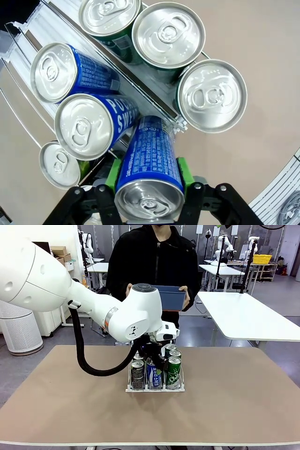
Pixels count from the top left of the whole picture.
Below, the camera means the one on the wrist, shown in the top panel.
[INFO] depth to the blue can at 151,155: 5.0 inches
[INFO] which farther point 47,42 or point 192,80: point 47,42
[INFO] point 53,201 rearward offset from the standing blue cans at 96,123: 7.0 inches
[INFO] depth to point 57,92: 4.8 inches
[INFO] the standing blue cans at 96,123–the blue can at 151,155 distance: 1.9 inches
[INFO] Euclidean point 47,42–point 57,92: 8.2 inches
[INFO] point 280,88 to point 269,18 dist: 5.3 inches
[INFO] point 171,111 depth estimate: 9.8 inches
